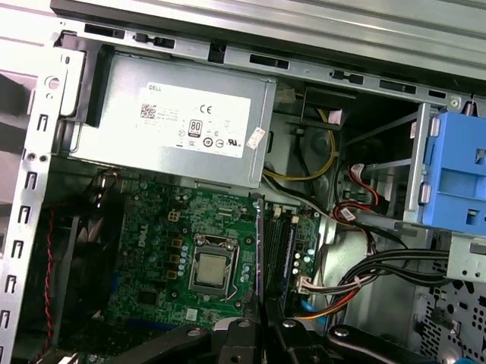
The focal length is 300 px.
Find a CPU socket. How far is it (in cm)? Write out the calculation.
Pixel: (211, 272)
Opposite edges: (207, 293), (217, 244)
Span in pixels = √((217 - 207)² + (293 - 244)²) = 50 px
True span ≈ 5.7 cm
Depth = focal length · true span / span in pixels = 300 · 5.7 / 50 = 34.2 cm
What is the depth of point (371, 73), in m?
0.207
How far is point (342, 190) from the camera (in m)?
0.364
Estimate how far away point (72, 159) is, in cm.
22.7
